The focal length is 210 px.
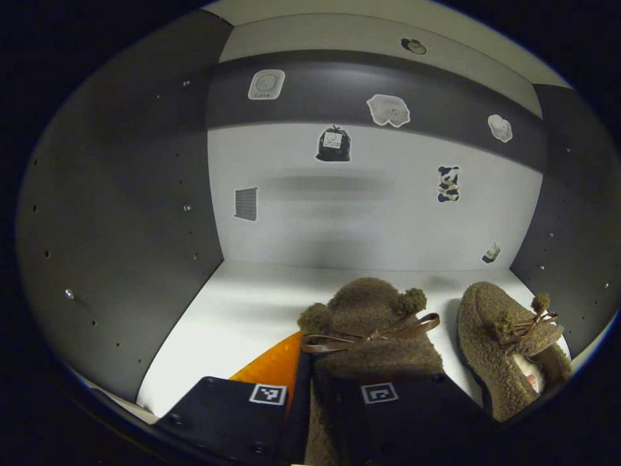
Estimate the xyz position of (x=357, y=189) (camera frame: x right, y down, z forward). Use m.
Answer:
(0.053, -0.057, 0.229)

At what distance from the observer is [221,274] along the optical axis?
0.273 metres

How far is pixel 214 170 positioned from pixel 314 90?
159 mm

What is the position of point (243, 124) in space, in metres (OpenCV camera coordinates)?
(-0.078, -0.139, 0.197)

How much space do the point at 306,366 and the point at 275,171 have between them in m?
0.214

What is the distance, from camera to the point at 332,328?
0.113 m

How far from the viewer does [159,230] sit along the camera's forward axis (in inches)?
6.11

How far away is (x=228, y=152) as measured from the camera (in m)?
0.216

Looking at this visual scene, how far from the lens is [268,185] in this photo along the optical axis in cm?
23.6

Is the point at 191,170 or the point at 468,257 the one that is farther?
the point at 468,257

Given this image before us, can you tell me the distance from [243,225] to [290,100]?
187 millimetres

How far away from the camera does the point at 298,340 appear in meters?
0.112

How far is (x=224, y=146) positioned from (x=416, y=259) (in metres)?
0.311

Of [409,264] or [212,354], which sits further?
[409,264]

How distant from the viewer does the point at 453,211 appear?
0.227 m

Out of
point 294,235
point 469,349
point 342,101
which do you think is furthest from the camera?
point 294,235

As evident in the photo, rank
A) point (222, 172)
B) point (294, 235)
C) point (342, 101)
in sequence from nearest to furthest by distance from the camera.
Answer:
point (342, 101) → point (222, 172) → point (294, 235)

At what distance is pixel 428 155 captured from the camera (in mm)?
194

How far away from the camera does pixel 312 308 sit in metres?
0.127

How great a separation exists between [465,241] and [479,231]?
0.029m

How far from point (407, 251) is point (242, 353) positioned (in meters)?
0.251

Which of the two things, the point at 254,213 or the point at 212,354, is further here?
the point at 254,213

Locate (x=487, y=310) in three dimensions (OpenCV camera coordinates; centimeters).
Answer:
(14.9, 7.5, 11.5)
